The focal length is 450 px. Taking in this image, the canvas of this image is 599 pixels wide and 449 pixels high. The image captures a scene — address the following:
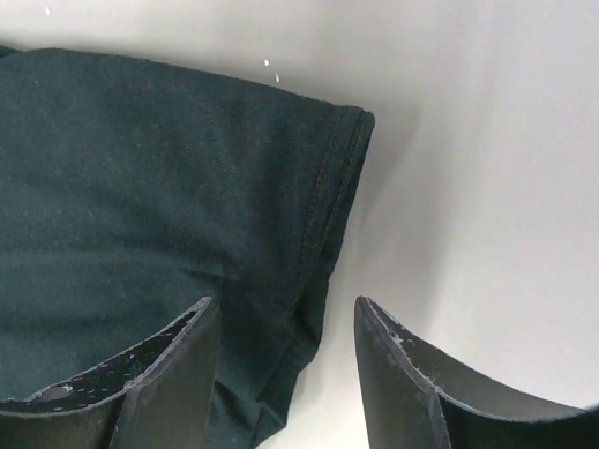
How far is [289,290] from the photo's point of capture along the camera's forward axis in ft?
0.506

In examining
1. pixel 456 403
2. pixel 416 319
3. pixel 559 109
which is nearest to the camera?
pixel 456 403

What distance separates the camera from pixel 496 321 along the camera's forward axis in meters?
0.161

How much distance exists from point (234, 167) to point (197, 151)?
13 mm

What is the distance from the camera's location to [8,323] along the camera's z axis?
0.547 feet

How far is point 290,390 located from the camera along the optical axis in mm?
165

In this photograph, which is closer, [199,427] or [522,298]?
[199,427]

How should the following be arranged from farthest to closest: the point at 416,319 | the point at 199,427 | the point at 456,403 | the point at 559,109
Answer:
the point at 416,319 → the point at 559,109 → the point at 199,427 → the point at 456,403

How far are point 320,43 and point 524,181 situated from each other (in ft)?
0.265

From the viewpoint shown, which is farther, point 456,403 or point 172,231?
point 172,231

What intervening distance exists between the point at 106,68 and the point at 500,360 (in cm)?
17.0

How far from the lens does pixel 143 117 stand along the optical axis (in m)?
0.148

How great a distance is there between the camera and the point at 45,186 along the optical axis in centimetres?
15.5

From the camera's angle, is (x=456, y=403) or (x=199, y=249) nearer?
(x=456, y=403)

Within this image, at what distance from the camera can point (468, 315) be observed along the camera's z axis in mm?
162

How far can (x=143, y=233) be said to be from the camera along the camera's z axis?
0.507 ft

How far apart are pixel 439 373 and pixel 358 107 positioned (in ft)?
0.274

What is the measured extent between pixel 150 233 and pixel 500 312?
0.414ft

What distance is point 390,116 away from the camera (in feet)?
0.492

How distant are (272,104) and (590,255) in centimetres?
11.8

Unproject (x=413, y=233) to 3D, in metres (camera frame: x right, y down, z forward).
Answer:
(0.040, 0.003, 0.158)

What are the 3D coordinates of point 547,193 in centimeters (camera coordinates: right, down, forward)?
(8.2, -1.0, 15.0)

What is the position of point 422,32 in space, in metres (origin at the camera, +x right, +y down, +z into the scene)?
(0.039, -0.060, 0.143)
